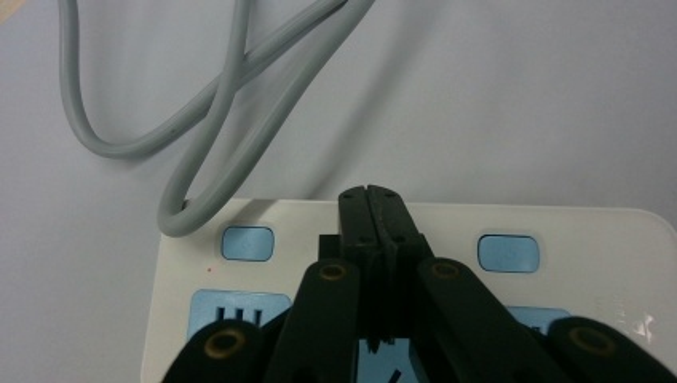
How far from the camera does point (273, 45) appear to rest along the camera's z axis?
166mm

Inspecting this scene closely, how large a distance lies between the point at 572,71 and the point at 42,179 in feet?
0.82

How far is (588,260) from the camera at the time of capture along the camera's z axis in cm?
10.6

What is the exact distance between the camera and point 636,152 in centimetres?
13.9

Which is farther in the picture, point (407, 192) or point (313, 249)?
point (407, 192)

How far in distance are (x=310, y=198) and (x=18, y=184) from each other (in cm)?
14.3

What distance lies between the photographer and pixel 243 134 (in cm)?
16.2

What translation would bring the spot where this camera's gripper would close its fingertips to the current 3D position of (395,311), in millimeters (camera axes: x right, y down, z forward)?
(3, 20, -34)

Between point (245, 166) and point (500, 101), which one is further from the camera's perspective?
point (500, 101)

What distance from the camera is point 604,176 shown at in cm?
13.9

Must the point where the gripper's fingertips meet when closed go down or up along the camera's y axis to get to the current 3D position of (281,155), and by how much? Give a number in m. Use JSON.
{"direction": "up", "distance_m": 0.024}

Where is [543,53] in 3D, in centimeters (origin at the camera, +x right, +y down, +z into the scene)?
(9.1, -6.2, 15.3)

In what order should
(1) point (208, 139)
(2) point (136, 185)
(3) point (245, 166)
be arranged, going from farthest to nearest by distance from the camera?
(2) point (136, 185) > (1) point (208, 139) > (3) point (245, 166)

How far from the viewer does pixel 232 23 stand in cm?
16.1

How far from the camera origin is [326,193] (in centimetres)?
15.1

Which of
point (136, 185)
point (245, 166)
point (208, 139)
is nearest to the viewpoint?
point (245, 166)

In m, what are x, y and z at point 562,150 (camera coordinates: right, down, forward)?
(0.093, -0.017, 0.143)

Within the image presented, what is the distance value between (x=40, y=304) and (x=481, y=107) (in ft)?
0.70

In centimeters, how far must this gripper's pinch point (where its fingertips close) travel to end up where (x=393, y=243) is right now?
3.7

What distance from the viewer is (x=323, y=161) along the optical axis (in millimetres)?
155

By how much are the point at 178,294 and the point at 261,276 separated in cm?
2.9

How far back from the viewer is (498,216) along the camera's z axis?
112mm

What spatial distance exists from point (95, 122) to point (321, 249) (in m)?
0.15

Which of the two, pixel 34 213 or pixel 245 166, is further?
pixel 34 213

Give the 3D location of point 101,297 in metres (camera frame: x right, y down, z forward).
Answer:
(-0.103, 0.046, 0.150)

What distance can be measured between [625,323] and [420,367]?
0.07 metres

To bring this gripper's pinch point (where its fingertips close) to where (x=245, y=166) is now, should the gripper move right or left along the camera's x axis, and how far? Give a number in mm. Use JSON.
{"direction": "left", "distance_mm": 38}
